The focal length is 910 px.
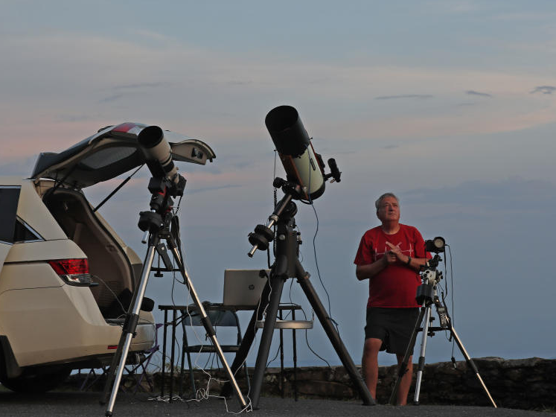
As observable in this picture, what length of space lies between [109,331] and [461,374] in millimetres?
4583

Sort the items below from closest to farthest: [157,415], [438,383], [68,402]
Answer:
[157,415]
[68,402]
[438,383]

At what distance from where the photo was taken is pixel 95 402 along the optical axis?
27.8ft

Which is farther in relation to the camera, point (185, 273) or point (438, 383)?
point (438, 383)

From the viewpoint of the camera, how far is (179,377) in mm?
11682

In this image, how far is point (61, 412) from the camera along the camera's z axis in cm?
745

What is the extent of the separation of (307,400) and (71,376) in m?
3.38

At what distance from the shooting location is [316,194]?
26.6ft

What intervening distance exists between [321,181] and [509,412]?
8.41 ft

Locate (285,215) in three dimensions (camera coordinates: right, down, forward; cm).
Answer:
(6, 6, 779)

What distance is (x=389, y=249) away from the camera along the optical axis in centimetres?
904

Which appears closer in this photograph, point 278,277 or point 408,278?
point 278,277

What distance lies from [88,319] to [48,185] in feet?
4.76

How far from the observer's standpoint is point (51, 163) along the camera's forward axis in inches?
316

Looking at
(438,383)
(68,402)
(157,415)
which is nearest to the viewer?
(157,415)

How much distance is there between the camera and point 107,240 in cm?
908

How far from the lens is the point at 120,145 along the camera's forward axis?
790 cm

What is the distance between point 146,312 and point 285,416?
101 inches

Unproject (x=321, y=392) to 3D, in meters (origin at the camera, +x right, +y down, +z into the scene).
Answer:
(0.52, 2.21, 10.98)

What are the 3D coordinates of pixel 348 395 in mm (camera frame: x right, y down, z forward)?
(835, 2211, 10764)

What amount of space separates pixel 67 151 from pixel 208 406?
254cm

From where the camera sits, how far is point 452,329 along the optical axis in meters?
8.72

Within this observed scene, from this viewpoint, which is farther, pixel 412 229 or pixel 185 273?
pixel 412 229
